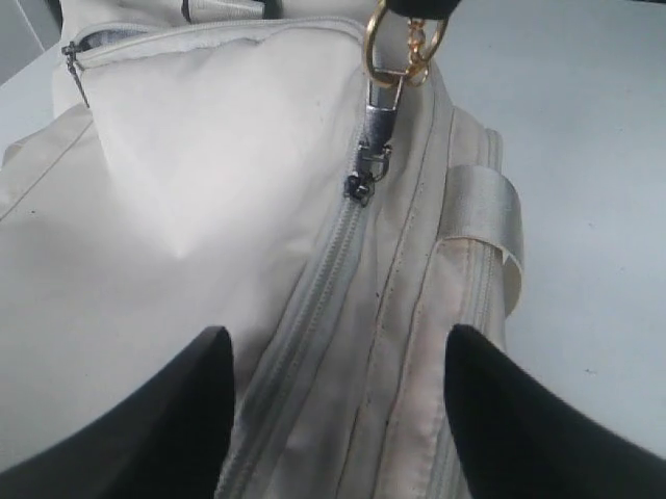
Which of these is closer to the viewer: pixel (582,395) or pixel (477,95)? Pixel (582,395)
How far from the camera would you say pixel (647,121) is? 44.4 centimeters
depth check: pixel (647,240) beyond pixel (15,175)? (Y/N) Y
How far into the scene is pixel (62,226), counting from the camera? 27.8 centimeters
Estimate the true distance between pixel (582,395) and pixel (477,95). 30.2 centimeters
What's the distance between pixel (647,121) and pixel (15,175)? 48.0 centimeters
